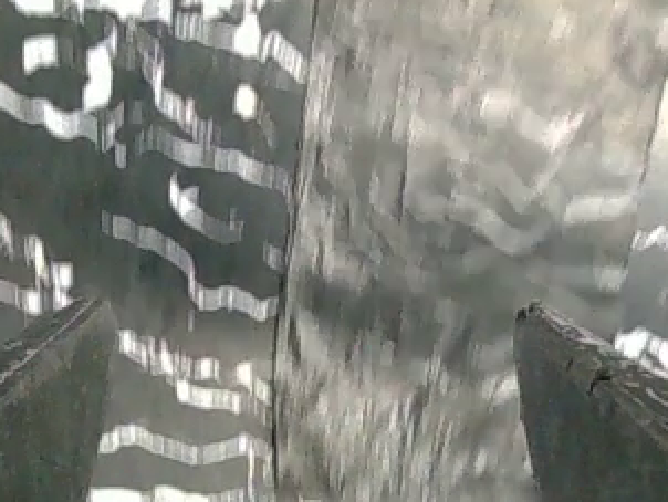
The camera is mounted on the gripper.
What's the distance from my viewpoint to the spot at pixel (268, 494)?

30.8 cm.

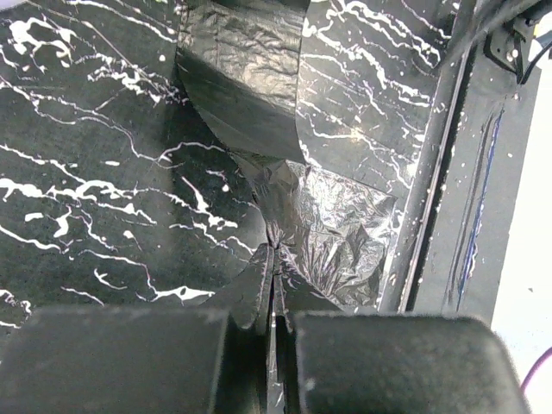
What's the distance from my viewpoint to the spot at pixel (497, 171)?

42.6 cm.

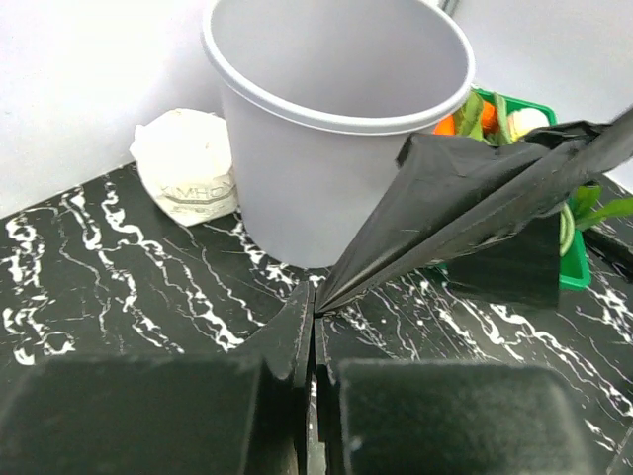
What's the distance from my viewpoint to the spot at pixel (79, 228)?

50.3 cm.

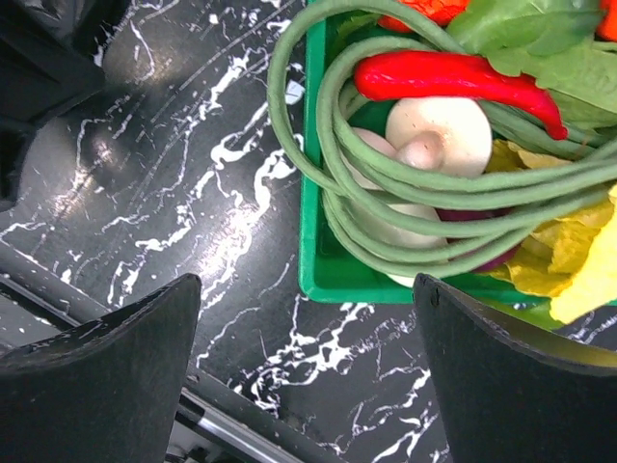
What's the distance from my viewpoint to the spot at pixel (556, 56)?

23.0 cm.

